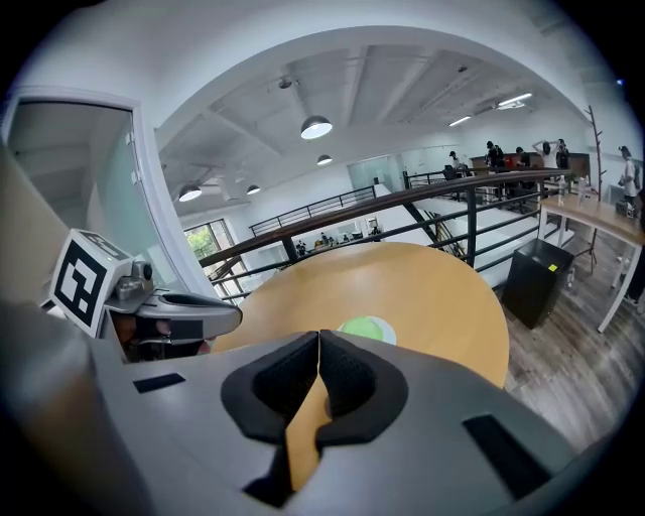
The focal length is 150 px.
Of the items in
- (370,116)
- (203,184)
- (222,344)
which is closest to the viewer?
(222,344)

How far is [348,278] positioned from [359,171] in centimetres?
672.8

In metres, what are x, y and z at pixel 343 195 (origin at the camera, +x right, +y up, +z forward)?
(0.905, 2.509, 6.140)

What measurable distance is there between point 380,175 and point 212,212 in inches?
270.91

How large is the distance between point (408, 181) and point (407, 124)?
8.241 feet

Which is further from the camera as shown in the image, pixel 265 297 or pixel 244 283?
pixel 244 283

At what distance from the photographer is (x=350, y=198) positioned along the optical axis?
6.283 m

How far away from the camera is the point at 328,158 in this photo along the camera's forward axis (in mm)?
4796

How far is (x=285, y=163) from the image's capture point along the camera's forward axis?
554.5 centimetres

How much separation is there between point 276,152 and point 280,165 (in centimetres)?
64.2

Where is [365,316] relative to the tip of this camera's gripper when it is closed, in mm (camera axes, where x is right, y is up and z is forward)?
(135, -130, 311)

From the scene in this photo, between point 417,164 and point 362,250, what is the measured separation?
7392 millimetres

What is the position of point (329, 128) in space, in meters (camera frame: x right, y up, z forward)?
(0.121, 2.077, 2.087)

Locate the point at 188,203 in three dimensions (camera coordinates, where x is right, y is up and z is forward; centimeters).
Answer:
(-403.5, 156.3, 363.2)

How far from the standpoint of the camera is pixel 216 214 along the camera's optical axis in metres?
4.918

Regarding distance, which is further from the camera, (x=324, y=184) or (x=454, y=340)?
(x=324, y=184)

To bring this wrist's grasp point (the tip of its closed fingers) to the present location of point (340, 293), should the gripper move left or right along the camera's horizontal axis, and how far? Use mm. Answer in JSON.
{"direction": "right", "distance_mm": 77}

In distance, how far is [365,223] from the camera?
6.092 m

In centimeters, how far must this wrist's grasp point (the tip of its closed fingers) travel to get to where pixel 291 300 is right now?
53.8

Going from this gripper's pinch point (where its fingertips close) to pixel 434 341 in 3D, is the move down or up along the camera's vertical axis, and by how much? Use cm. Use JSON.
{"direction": "down", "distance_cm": 14.5}

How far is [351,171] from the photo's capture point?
605.3 centimetres

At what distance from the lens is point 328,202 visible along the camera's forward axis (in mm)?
6280

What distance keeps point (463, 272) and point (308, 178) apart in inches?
254.55

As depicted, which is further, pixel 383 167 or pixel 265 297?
pixel 383 167

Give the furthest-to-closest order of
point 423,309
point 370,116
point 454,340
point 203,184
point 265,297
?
point 370,116, point 203,184, point 265,297, point 423,309, point 454,340

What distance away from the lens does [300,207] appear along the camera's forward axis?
6292 mm

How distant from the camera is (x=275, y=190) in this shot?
238.41 inches
